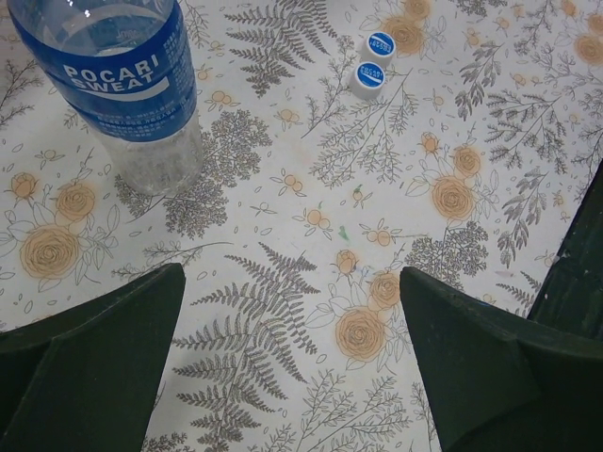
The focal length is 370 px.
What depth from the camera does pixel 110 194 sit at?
0.922ft

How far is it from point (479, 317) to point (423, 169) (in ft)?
0.85

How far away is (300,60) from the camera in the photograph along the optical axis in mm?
337

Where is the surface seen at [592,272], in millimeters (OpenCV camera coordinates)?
(274, 40, 335)

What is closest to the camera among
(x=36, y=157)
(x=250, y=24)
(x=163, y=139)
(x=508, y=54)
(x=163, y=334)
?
(x=163, y=334)

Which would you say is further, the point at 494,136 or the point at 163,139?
the point at 494,136

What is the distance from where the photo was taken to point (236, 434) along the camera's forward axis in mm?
255

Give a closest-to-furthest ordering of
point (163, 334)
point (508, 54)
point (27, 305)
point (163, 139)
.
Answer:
point (163, 334), point (163, 139), point (27, 305), point (508, 54)

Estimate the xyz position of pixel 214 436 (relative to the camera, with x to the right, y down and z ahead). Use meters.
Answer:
(-0.055, 0.143, 0.253)

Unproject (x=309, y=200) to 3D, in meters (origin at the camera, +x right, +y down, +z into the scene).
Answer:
(0.013, -0.024, 0.306)

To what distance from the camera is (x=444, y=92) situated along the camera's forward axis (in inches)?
13.96

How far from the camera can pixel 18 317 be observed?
0.25 m

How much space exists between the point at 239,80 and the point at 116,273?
7.48 inches

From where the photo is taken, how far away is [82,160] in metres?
0.28

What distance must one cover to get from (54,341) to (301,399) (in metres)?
0.23

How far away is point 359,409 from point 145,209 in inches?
8.67

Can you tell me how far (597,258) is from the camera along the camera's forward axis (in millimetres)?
340

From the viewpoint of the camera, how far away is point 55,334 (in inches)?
3.04

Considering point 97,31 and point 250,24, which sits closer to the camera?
point 97,31

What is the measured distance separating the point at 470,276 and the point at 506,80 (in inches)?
8.29

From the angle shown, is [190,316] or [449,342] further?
[190,316]

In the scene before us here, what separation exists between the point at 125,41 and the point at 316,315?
0.22 m

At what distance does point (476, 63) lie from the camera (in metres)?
0.37
